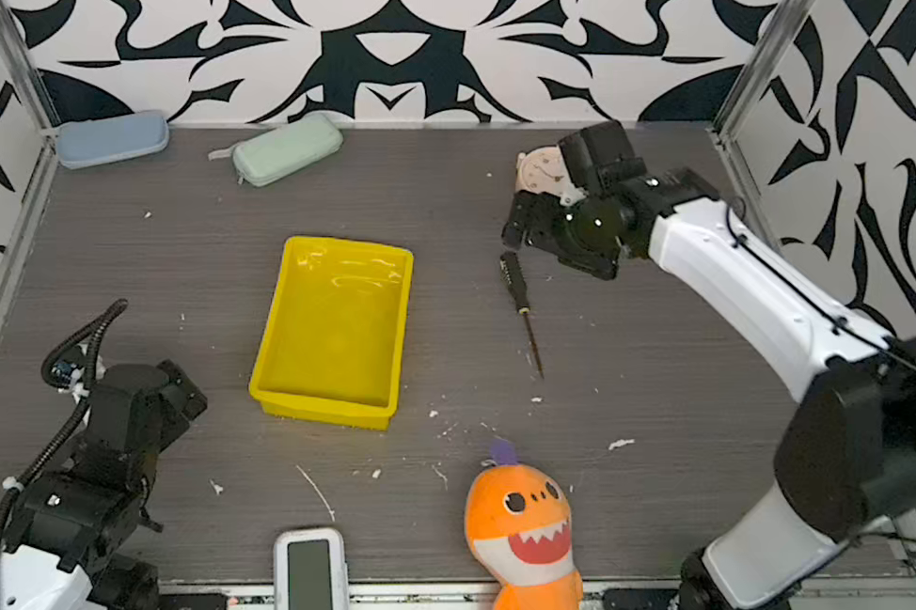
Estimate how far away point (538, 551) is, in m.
0.733
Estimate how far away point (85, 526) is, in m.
0.545
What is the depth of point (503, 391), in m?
0.928
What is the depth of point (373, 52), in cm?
116.9
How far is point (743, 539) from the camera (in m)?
0.612
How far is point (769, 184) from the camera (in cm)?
116.7
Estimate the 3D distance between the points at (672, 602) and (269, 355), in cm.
52.3
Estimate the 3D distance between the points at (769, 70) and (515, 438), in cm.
74.0
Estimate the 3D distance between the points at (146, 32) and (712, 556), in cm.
101.6
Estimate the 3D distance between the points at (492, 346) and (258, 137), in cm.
50.6
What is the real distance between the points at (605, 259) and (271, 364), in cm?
42.0
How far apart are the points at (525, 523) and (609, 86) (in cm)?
76.4
